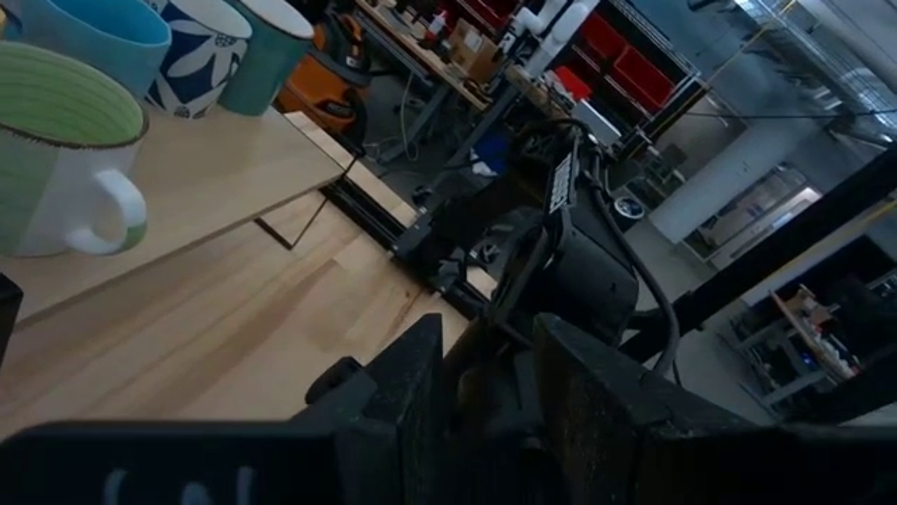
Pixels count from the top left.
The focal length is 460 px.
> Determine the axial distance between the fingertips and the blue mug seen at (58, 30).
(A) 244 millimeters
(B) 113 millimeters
A
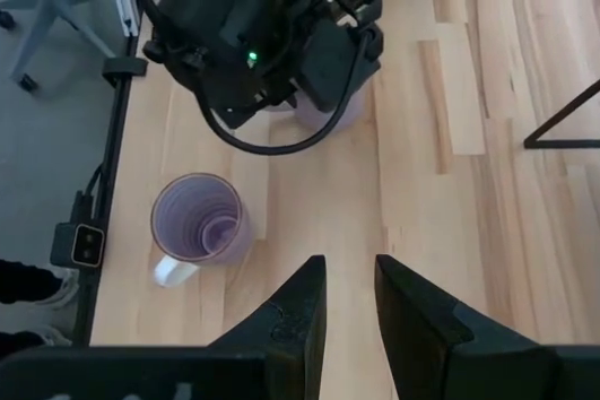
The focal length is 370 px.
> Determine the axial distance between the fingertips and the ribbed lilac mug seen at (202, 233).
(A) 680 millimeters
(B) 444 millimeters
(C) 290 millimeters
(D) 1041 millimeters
C
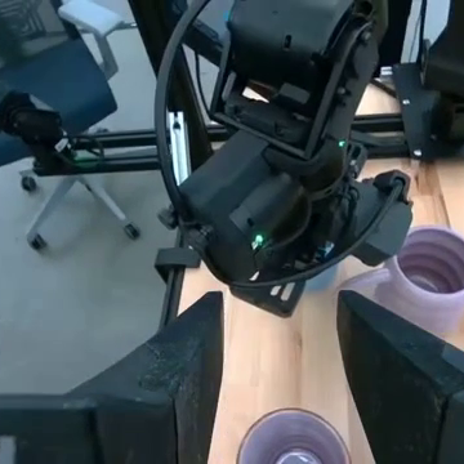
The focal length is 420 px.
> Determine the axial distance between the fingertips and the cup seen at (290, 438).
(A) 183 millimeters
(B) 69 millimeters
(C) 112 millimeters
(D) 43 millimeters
A
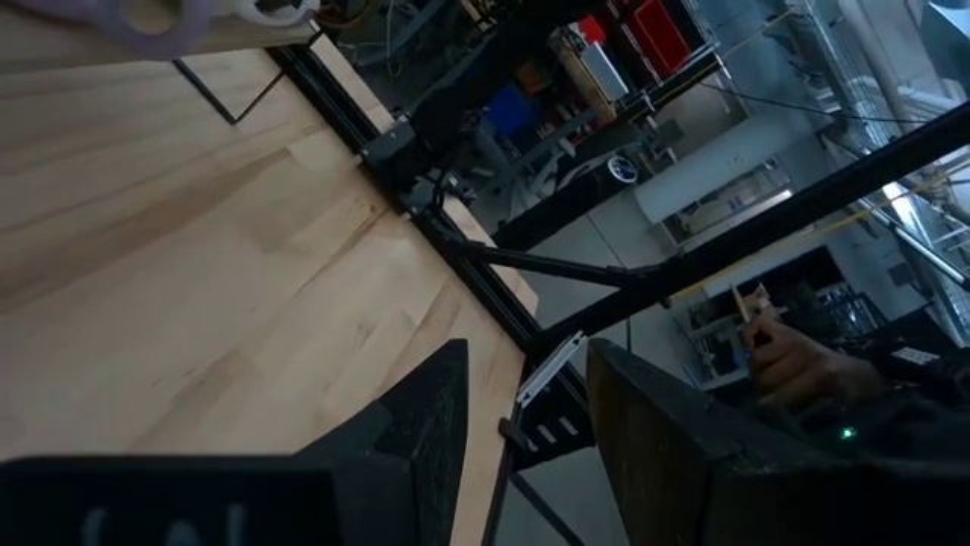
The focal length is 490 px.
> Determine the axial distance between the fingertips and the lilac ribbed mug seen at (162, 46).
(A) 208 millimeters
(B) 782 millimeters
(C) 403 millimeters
A
